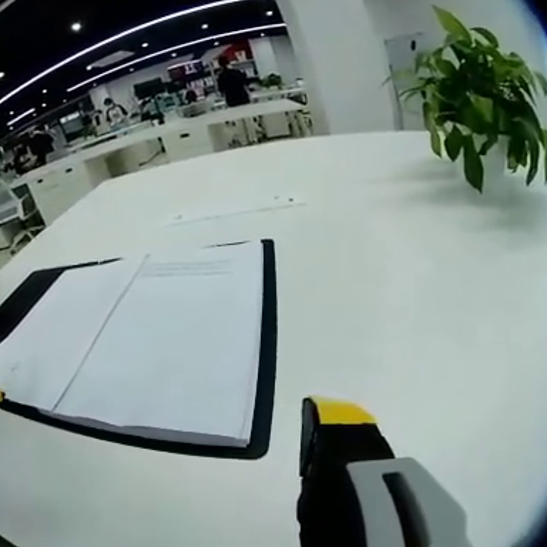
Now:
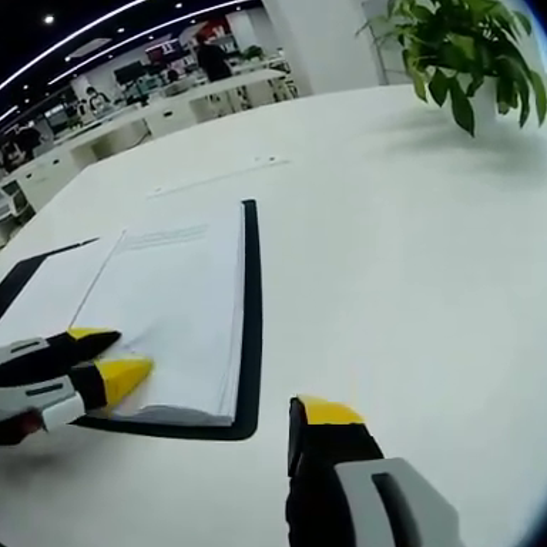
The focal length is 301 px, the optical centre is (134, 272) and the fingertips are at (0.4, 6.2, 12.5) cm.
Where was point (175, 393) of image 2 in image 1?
[192, 416]
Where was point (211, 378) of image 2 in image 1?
[228, 404]
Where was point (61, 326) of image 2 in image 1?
[83, 344]
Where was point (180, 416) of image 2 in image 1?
[195, 436]
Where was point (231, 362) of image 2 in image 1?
[248, 391]
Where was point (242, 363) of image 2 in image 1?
[258, 393]
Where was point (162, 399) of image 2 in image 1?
[178, 420]
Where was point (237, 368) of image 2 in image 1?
[252, 396]
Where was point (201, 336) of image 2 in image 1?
[220, 366]
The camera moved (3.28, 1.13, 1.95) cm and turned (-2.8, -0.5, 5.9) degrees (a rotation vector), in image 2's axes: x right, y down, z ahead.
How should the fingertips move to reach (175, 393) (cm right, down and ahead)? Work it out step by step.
Match in image 1: (192, 416)
Lens distortion: too large to triangulate
Depth by eye ~ 19.9 cm
Right of the camera ~ 2.9 cm
Down from the camera ~ 8.6 cm
From the fingertips = (right, down, depth) - fingertips = (2.9, 8.6, 19.9) - (0.4, 6.2, 12.5) = (2.5, 2.4, 7.4) cm
If I closed now, would that point be between the fingertips? no
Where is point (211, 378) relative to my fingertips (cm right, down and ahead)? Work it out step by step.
Match in image 1: (228, 404)
Lens distortion: too large to triangulate
Depth by eye ~ 19.7 cm
Right of the camera ~ 5.4 cm
Down from the camera ~ 7.4 cm
From the fingertips = (right, down, depth) - fingertips = (5.4, 7.4, 19.7) - (0.4, 6.2, 12.5) = (5.0, 1.2, 7.2) cm
If I closed now, would that point be between the fingertips? no
